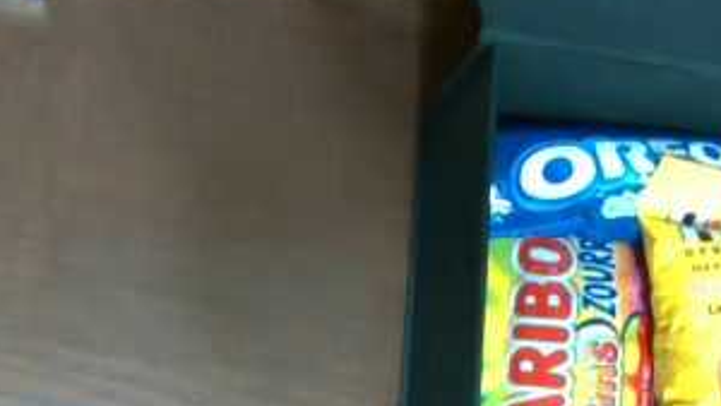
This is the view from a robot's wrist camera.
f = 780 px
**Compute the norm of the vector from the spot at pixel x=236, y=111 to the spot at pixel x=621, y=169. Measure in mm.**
~158 millimeters

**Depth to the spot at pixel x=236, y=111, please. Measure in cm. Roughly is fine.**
34 centimeters from the camera.

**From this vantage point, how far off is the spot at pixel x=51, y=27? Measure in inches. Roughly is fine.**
About 13 inches.

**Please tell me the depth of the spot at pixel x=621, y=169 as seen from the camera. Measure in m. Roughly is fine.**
0.31 meters, roughly.

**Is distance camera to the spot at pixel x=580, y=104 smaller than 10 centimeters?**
no

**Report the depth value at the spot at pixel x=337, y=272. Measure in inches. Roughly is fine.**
13 inches from the camera.

